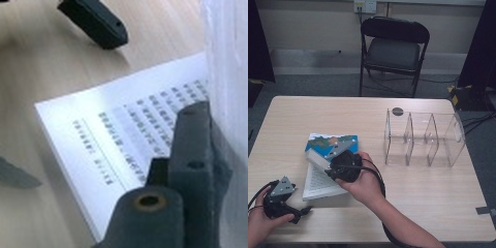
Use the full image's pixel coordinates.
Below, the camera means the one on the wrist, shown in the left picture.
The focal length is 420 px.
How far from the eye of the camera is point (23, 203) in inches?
9.05

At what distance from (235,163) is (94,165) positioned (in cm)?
15.2

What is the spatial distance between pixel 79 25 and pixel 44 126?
6.3 centimetres

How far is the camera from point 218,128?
0.089 m

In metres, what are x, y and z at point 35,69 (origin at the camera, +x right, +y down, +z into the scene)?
(-0.051, -0.033, 0.265)

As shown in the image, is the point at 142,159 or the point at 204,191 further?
the point at 142,159

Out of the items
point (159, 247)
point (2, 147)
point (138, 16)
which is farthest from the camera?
point (138, 16)

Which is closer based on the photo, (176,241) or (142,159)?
(176,241)

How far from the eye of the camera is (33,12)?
28.5 centimetres

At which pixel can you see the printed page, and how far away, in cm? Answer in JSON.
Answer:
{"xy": [132, 119], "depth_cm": 24.1}

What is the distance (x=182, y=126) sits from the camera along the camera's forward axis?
92 millimetres

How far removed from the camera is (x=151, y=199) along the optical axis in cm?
7.2

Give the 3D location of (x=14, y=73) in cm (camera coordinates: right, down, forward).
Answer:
(-6.3, -3.1, 26.6)

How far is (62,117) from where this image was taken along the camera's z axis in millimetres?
248

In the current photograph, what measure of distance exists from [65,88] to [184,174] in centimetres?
18.9

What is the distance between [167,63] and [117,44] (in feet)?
0.104

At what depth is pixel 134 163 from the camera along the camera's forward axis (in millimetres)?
229

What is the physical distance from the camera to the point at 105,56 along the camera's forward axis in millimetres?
263
